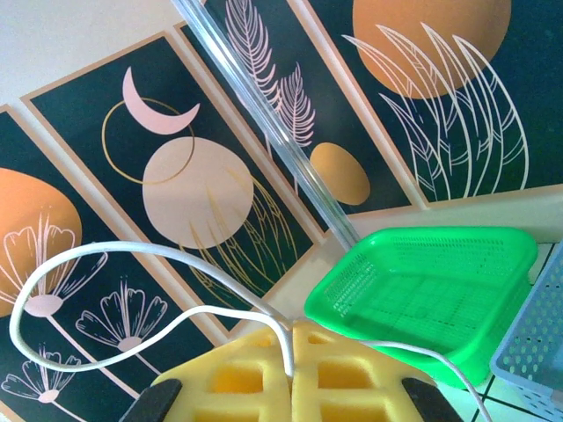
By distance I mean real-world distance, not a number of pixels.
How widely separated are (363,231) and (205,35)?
2.027 feet

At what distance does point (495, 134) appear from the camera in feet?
1.731

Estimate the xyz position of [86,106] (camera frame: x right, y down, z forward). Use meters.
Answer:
(-0.386, -0.214, 0.684)

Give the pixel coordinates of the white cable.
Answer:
[124,245]

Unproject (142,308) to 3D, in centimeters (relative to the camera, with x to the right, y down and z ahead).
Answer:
(-28.0, 19.0, 70.1)

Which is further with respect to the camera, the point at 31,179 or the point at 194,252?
the point at 194,252

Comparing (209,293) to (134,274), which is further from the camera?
(209,293)

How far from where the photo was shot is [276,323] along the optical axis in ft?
0.287

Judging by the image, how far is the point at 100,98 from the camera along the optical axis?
697 mm

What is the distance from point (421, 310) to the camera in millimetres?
623

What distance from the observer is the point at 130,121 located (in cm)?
72.3

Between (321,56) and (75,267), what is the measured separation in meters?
0.614

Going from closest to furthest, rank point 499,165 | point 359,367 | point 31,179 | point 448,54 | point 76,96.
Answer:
point 359,367, point 448,54, point 499,165, point 31,179, point 76,96

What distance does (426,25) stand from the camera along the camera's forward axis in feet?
1.626

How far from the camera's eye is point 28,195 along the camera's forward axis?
0.624 metres

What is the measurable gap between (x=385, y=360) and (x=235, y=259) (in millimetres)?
752

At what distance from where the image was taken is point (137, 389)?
682 millimetres

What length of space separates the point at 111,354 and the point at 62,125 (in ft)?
1.481
